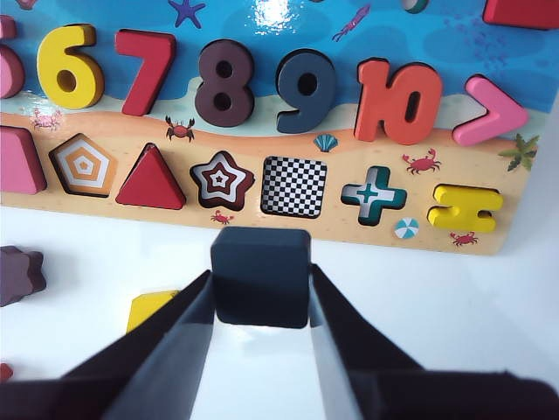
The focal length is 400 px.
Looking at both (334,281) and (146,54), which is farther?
(334,281)

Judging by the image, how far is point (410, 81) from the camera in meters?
0.189

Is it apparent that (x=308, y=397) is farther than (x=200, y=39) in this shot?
Yes

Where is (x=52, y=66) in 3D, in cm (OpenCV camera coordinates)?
(-10.9, -6.7, 18.8)

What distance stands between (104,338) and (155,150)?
0.384 ft

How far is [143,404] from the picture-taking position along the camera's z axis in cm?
7.0

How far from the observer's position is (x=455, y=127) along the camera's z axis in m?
0.205

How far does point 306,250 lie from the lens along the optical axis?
0.400 feet

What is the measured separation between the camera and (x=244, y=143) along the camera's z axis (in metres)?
0.209

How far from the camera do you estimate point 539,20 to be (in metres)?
0.181

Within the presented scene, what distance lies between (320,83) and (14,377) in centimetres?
24.2

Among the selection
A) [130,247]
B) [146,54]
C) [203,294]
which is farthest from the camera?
[130,247]

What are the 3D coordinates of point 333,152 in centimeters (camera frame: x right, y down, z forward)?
(2.6, -3.0, 21.0)

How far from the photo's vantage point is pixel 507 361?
9.71 inches

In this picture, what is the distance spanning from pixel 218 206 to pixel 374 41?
0.385ft

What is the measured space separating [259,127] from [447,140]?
0.098 metres

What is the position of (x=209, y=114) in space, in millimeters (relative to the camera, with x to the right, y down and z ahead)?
(-37, -46, 195)

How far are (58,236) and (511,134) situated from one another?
0.257 metres

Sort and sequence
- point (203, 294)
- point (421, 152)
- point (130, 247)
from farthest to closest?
point (130, 247), point (421, 152), point (203, 294)

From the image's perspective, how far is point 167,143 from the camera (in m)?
0.209

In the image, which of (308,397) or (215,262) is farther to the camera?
(308,397)

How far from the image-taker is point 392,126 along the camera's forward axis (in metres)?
0.197

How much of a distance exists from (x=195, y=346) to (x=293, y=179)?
0.129 meters
